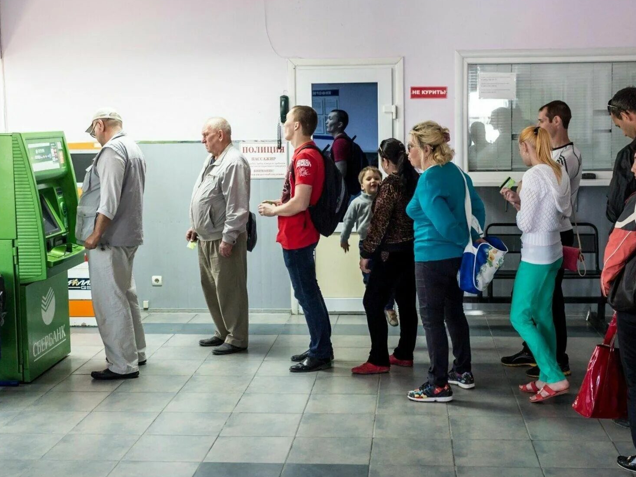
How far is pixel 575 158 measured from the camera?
524 cm

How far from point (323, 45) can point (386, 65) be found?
533mm

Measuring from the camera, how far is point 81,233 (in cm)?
515

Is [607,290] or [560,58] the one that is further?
[560,58]

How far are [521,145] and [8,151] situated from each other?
9.80 ft

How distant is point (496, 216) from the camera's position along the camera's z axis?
7.00 metres

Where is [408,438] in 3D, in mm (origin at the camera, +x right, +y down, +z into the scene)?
(447, 993, 4215)

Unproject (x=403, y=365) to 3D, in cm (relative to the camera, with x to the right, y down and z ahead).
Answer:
(55, 82, 551)

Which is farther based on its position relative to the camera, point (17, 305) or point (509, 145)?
point (509, 145)

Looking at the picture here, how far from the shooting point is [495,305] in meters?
7.13

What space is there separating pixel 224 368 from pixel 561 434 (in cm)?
223

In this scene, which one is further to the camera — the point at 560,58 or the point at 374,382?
the point at 560,58

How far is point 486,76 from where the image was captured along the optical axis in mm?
6824

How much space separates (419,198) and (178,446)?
1.78 meters

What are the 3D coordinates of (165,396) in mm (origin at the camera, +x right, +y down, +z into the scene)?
(-891, 927, 4944)

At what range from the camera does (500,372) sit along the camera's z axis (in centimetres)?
536

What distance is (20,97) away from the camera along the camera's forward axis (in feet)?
23.4

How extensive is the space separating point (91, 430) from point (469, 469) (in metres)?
1.94

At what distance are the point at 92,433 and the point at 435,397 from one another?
6.13ft

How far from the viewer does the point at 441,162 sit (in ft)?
14.8

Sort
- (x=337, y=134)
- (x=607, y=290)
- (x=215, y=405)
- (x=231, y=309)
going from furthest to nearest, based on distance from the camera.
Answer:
(x=337, y=134) > (x=231, y=309) > (x=215, y=405) > (x=607, y=290)

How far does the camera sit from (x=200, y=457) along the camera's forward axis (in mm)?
3996

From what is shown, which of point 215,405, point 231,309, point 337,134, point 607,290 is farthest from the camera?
point 337,134
